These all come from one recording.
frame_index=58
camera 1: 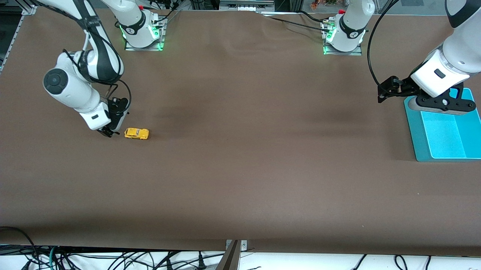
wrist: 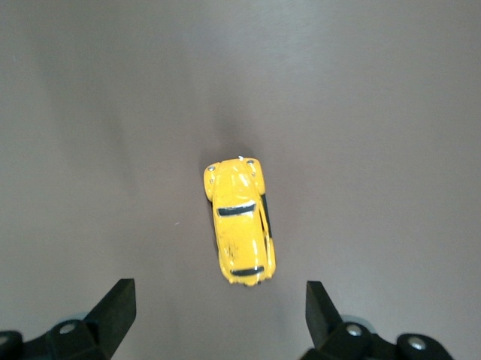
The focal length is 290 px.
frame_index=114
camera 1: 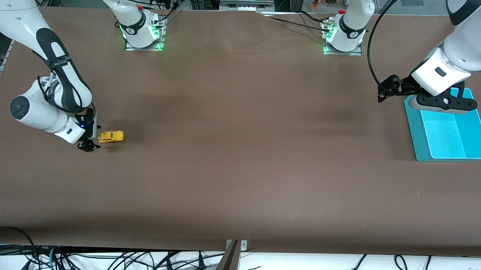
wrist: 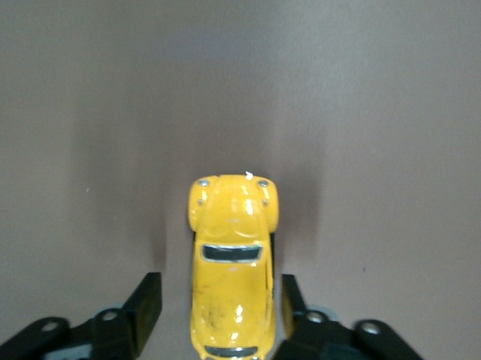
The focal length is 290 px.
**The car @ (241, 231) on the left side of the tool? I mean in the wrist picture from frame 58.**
No.

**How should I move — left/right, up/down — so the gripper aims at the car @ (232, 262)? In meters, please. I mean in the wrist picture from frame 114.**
Move the gripper 0.006 m right and 0.024 m up.

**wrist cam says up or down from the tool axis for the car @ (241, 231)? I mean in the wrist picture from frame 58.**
Up, toward the car @ (241, 231).

